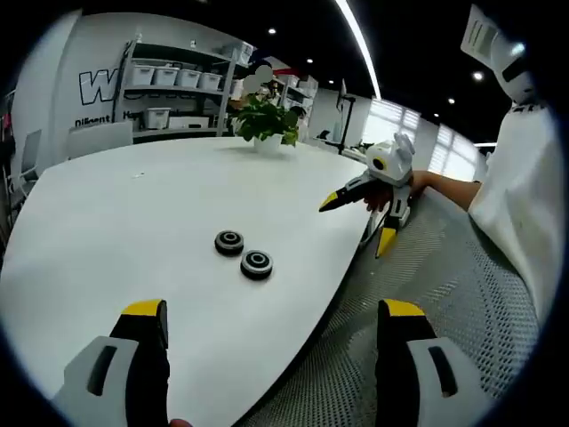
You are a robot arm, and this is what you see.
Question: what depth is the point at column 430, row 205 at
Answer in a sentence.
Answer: The depth of the point at column 430, row 205 is 24.9 centimeters.

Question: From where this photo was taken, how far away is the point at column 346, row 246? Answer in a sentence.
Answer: The point at column 346, row 246 appears at a camera distance of 35.8 centimeters.

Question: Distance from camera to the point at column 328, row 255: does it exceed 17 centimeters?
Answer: Yes

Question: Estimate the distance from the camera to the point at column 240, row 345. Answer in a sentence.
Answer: The point at column 240, row 345 lies at roughly 15.6 centimeters from the camera.

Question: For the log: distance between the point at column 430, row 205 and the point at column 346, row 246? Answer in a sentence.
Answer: The segment joining the point at column 430, row 205 and the point at column 346, row 246 has a length of 18.6 centimeters.

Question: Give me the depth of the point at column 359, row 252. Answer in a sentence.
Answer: From the viewpoint of this photo, the point at column 359, row 252 is 37.1 centimeters away.

